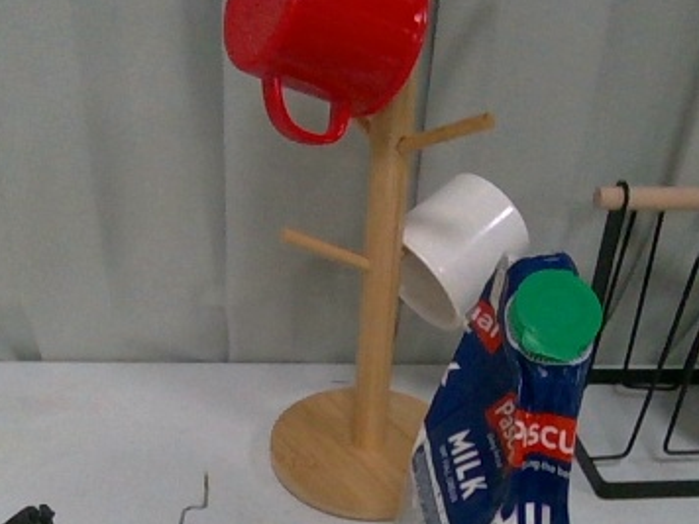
For the cup versus the green cap at column 554, row 309, the bigger one in real life is the cup.
Since the cup won't move, the green cap at column 554, row 309 must go to the left in the image to meet it.
Vertical direction in the photo, the cup to the green cap at column 554, row 309: down.
